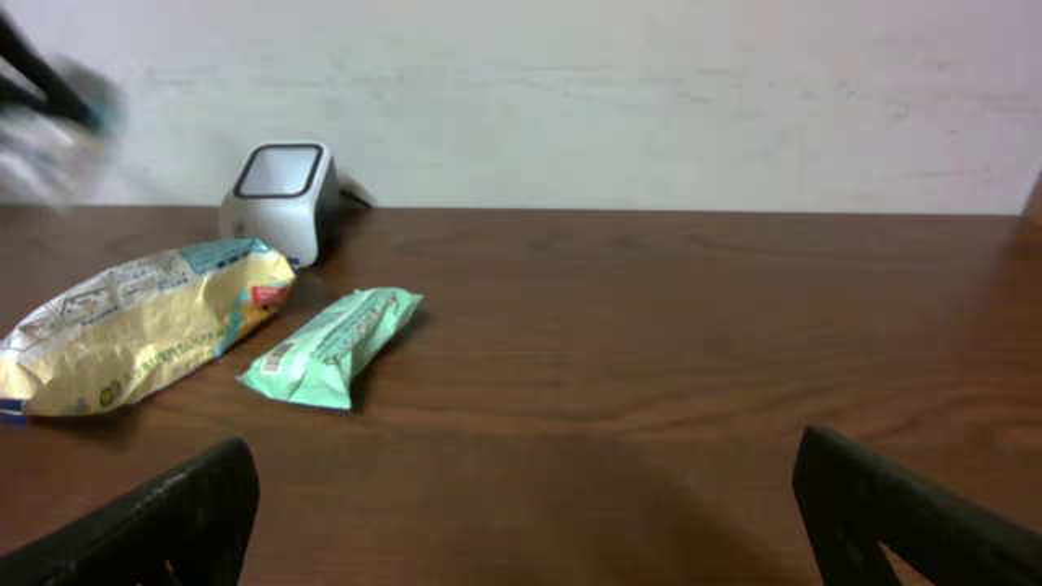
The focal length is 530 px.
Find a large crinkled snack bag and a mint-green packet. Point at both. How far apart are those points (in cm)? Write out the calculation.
Large crinkled snack bag: pixel (150, 318), depth ≈ 34.4 cm
Mint-green packet: pixel (302, 373), depth ≈ 32.8 cm
Gap across the image ≈ 11.2 cm
Depth gap = 34.4 - 32.8 = 1.6 cm
Straight-line distance = sqrt(gap across the image^2 + depth gap^2) = sqrt(11.2^2 + 1.6^2) = 11.3 cm
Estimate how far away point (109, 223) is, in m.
0.583
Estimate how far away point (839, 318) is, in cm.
41.7
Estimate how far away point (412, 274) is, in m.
0.482
